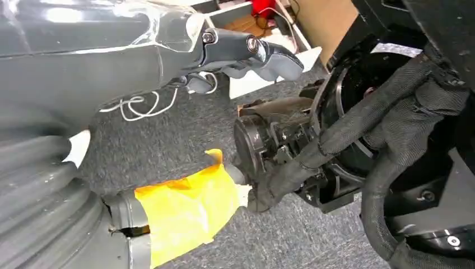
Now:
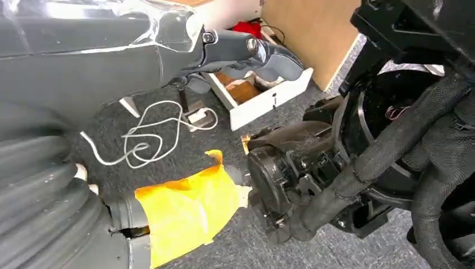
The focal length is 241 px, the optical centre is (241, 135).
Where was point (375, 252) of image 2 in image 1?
[346, 234]
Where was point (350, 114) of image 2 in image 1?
[330, 89]
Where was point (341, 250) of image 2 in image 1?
[315, 228]
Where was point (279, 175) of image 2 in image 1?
[261, 144]
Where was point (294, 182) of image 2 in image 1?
[274, 153]
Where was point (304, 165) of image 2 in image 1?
[284, 136]
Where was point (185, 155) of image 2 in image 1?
[180, 115]
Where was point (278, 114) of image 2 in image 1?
[278, 89]
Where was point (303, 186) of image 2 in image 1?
[280, 157]
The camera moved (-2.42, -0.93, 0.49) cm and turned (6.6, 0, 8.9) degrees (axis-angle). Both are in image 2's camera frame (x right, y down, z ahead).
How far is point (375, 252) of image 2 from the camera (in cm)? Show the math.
Same point in image 1: (346, 234)
Lens distortion: small
Corrected for the turn = (346, 234) rotated by (-6.6, 0, -8.9) degrees = (369, 249)
Parallax in x = 369 - 375 = -6 px, too small to triangulate
Depth by eye ≈ 85.1 cm
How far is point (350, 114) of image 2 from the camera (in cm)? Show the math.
Same point in image 1: (330, 89)
Lens distortion: small
Corrected for the turn = (330, 89) rotated by (-6.6, 0, -8.9) degrees = (322, 104)
Parallax in x = 322 - 350 = -28 px
Pixels from centre = 322 - 241 = 81 px
Depth = (focal length * move right - pixels from centre * move ahead) / parallax = (241 * (-2.42) - 81 * 0.49) / (-28) = (-583.22 - 39.69) / (-28) = -622.91 / (-28) = 22.2 cm
